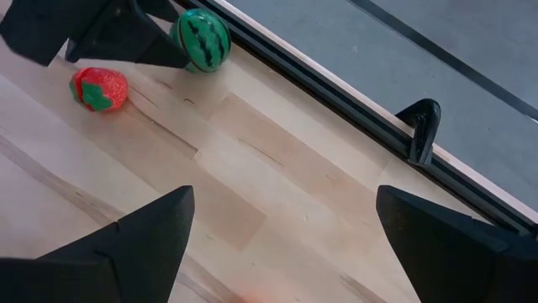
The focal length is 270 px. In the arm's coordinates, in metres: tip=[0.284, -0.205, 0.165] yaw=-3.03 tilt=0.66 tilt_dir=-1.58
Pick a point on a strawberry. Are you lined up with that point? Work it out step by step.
Strawberry: at (99, 88)
Where the gripper would land if it went straight down: (262, 218)
Error right in the picture ≈ -0.156 m
Error up in the picture ≈ 0.112 m
Picture right, in the arm's axes = (cos(yaw), sin(yaw)) = (cos(-3.03), sin(-3.03)) = (-0.994, -0.111)
Picture up, in the arm's axes = (-sin(yaw), cos(yaw)) = (0.111, -0.994)
Move = error right × picture right + error up × picture up = -0.156 × (-0.994, -0.111) + 0.112 × (0.111, -0.994) = (0.167, -0.094) m
Goal = tip + move = (0.284, -0.205) + (0.167, -0.094) = (0.451, -0.299) m
Distance to move = √(0.167² + (-0.094)²) = 0.192 m
Lined up (within 0.02 m)? 0.192 ≥ 0.02, so no
